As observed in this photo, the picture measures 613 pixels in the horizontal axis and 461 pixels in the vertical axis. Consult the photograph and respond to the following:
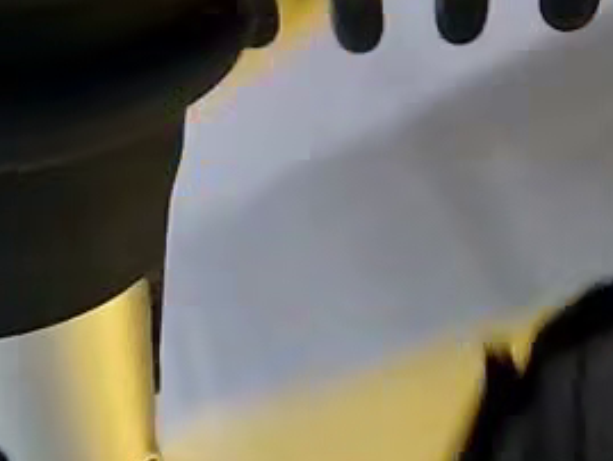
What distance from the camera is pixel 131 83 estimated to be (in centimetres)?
6.1

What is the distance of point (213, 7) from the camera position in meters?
0.065

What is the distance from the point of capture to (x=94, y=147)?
0.063m

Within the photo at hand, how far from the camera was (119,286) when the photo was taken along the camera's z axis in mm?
76

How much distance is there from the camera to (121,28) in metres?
0.060
